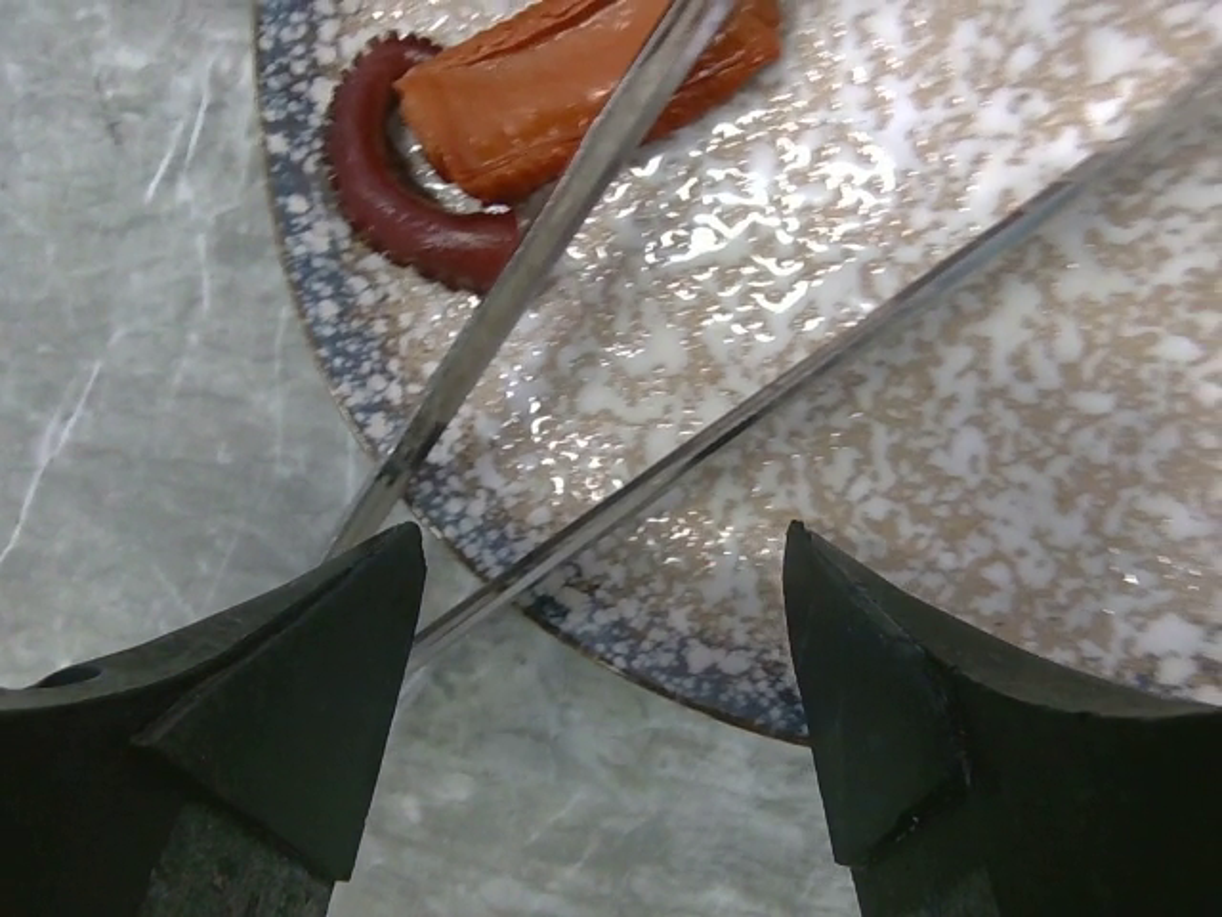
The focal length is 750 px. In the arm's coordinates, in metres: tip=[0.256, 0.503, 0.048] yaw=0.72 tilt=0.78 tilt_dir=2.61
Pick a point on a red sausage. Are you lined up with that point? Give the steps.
Red sausage: pixel (461, 249)
Where the gripper would land, going straight down: (626, 526)
Gap right in the picture ≈ -0.029 m
Gap up in the picture ≈ 0.059 m
Picture right, in the arm's axes = (cos(yaw), sin(yaw)) = (cos(0.72), sin(0.72)) = (0.752, 0.659)
Picture up, in the arm's axes = (-sin(yaw), cos(yaw)) = (-0.659, 0.752)
Move = gap right × picture right + gap up × picture up = -0.029 × (0.752, 0.659) + 0.059 × (-0.659, 0.752) = (-0.061, 0.025) m
Target = tip + move = (0.256, 0.503) + (-0.061, 0.025) = (0.195, 0.528) m
Length of the move = √((-0.061)² + 0.025²) = 0.066 m
Lined up (within 0.02 m)? 0.066 ≥ 0.02, so no
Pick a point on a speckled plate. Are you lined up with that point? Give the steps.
Speckled plate: pixel (1051, 396)
Where the gripper would land, going straight down: (626, 526)
Gap right in the picture ≈ 0.084 m
Gap up in the picture ≈ 0.030 m
Picture right, in the arm's axes = (cos(yaw), sin(yaw)) = (cos(0.72), sin(0.72)) = (0.752, 0.659)
Picture up, in the arm's axes = (-sin(yaw), cos(yaw)) = (-0.659, 0.752)
Move = gap right × picture right + gap up × picture up = 0.084 × (0.752, 0.659) + 0.030 × (-0.659, 0.752) = (0.043, 0.078) m
Target = tip + move = (0.256, 0.503) + (0.043, 0.078) = (0.299, 0.581) m
Length of the move = √(0.043² + 0.078²) = 0.089 m
Lined up (within 0.02 m)? 0.089 ≥ 0.02, so no
